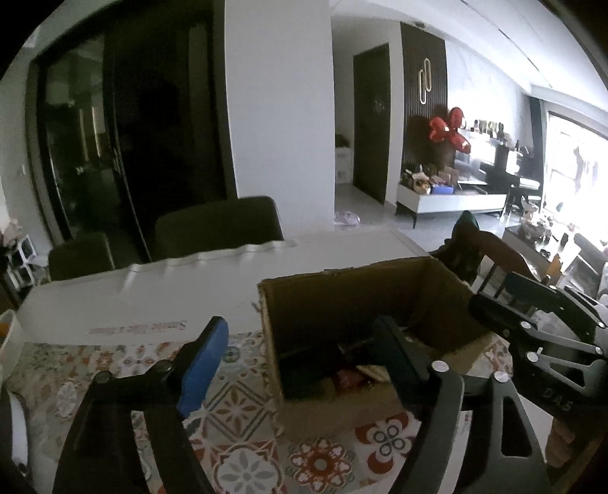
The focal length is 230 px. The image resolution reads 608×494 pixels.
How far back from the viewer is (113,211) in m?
1.190

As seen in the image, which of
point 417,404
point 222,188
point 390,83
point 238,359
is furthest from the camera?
point 390,83

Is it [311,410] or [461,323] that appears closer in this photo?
[311,410]

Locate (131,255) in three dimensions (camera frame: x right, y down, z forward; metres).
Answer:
(-1.255, -0.018, 1.398)

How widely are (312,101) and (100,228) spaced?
1.642m

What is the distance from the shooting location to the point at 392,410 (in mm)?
211

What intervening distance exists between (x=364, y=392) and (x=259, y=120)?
4.203 ft

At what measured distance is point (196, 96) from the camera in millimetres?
1027

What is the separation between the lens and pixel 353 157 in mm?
3277

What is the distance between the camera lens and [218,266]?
54.8 centimetres

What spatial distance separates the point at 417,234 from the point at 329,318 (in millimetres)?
2203

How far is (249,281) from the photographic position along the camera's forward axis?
1.630ft

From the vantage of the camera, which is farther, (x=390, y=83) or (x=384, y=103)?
(x=384, y=103)

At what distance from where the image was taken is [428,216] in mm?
2261

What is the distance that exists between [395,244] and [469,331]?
1.343 ft

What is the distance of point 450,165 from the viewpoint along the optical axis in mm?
2168

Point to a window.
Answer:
[570,182]

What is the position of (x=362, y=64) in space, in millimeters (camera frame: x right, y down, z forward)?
(837, -2639, 2273)
